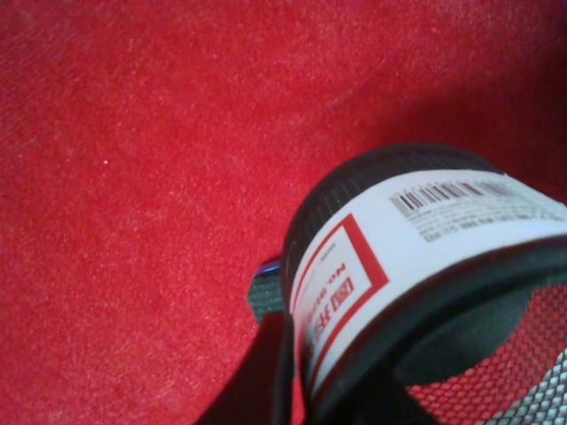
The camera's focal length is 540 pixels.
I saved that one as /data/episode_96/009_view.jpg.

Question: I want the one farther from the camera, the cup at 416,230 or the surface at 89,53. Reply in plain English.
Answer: Looks like the surface at 89,53.

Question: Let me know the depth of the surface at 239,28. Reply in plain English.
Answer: Approximately 221 mm.

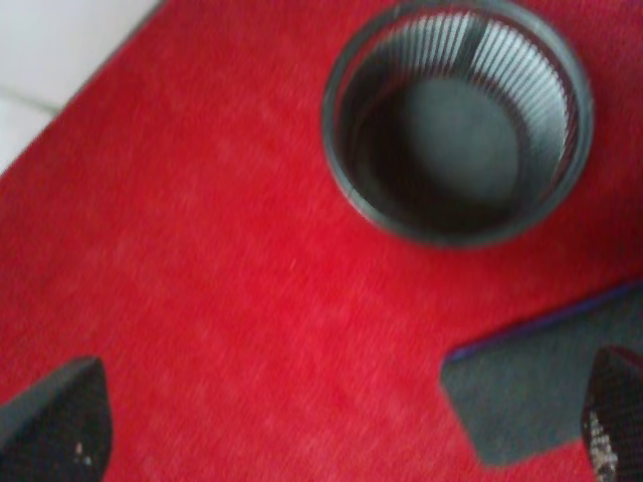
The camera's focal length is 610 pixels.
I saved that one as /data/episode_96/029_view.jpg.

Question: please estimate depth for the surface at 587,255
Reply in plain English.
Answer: I'd say 270 mm.

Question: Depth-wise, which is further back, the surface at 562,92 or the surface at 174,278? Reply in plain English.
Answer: It would be the surface at 174,278.

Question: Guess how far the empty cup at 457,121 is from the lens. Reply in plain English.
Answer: 276 mm or so.

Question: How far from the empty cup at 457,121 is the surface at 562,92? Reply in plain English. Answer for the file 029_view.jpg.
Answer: Roughly 47 mm.

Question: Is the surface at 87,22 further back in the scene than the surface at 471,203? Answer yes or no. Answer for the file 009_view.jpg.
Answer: Yes

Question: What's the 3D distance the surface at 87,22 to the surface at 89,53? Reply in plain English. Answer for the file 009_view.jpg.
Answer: 12 mm

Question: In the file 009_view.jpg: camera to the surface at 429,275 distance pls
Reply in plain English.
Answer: 82 mm or so.

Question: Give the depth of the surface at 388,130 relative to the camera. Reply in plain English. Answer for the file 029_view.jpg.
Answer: The camera is 279 mm from the surface at 388,130.

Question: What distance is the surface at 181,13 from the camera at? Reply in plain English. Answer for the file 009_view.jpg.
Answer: Maybe 220 mm.

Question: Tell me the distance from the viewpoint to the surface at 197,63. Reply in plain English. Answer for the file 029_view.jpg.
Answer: About 294 mm from the camera.

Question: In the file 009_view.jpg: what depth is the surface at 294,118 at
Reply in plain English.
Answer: Around 228 mm.

